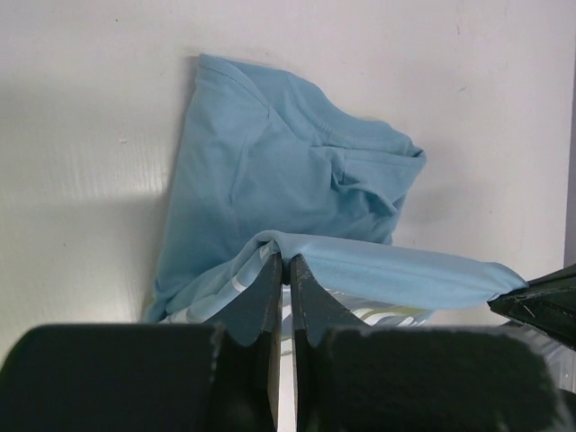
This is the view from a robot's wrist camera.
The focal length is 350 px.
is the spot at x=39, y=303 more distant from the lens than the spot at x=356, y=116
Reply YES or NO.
NO
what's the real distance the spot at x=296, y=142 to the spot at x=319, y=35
Around 0.104 meters
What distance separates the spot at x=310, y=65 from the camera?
Around 0.317 meters
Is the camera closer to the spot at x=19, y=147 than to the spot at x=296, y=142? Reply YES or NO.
YES
